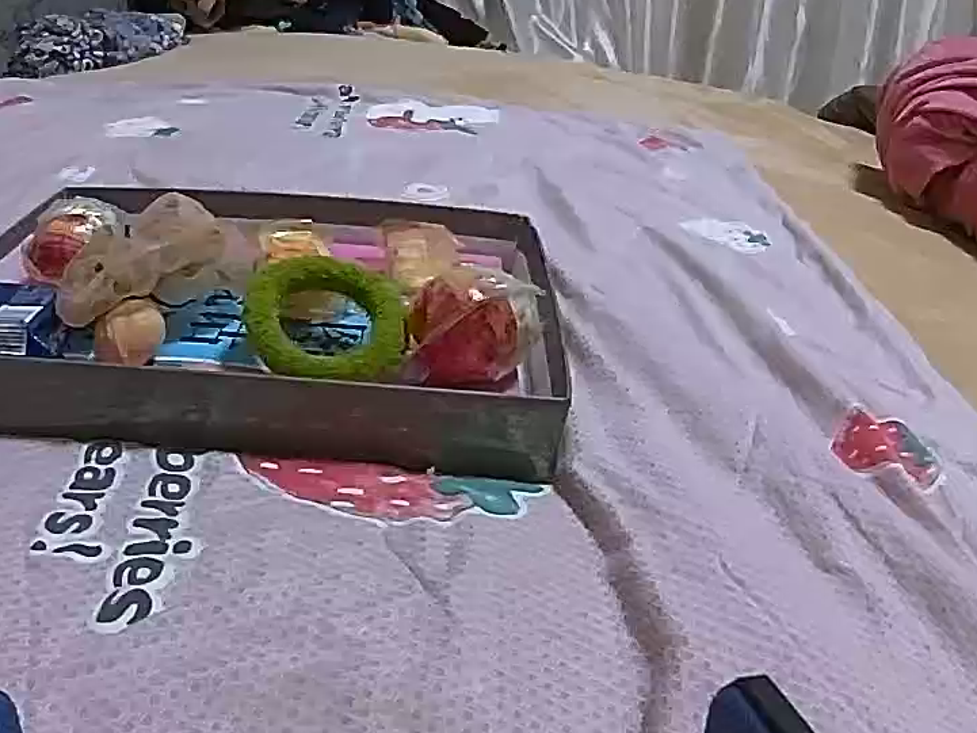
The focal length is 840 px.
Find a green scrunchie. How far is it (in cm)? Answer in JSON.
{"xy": [282, 278], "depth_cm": 37.8}
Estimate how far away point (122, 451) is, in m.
0.326
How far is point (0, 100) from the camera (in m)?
0.831
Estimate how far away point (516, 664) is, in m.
0.227
